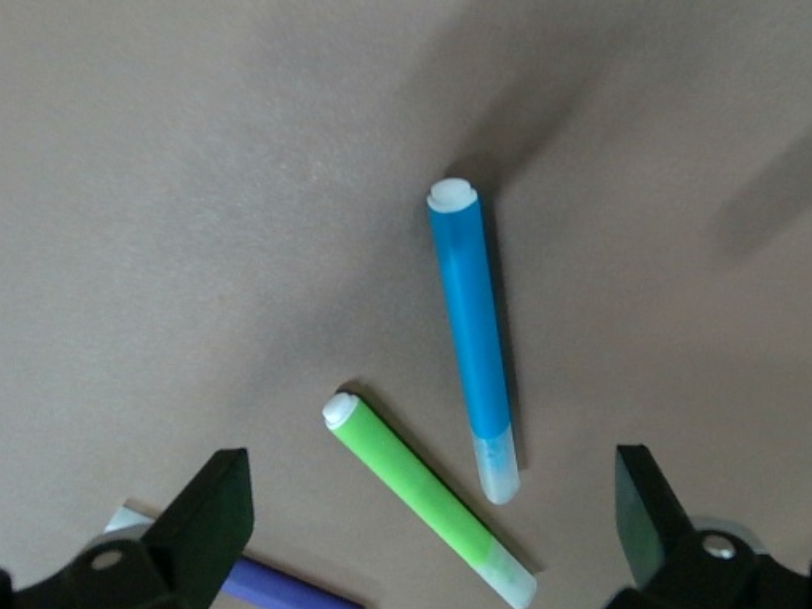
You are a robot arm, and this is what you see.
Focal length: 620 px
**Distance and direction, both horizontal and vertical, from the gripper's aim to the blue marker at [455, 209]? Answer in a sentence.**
The gripper is lined up with the blue marker at [455, 209] once it moves 0.6 cm to the right and 6.4 cm up.

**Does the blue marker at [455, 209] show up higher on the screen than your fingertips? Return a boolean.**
True.

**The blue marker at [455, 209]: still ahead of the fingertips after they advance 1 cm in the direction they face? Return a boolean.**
true

